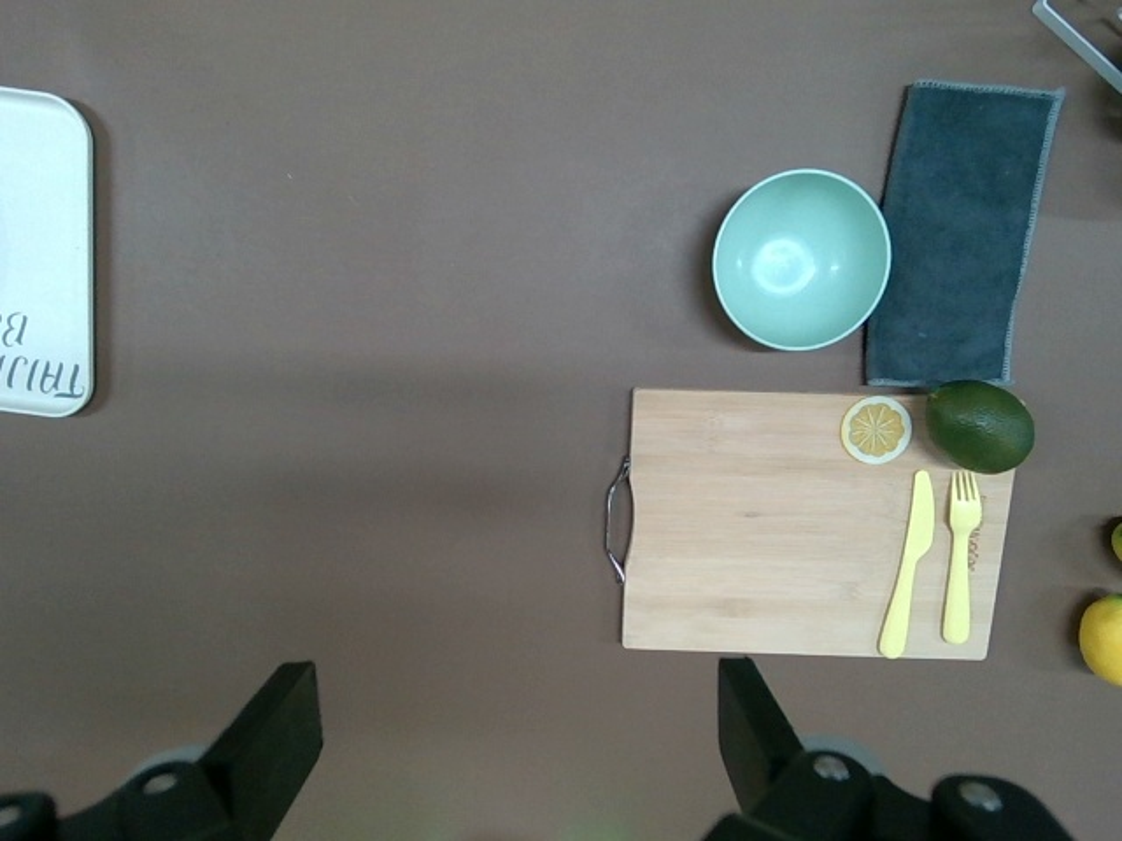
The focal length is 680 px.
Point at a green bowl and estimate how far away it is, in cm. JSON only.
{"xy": [803, 249], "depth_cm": 54.9}
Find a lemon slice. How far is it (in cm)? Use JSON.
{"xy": [873, 424], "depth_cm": 56.8}
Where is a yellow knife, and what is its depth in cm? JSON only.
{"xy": [921, 521], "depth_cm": 58.4}
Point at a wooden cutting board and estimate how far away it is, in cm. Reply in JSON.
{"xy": [765, 547], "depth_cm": 59.2}
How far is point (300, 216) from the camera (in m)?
0.561
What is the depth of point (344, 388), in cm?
58.5
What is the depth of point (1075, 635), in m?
0.610
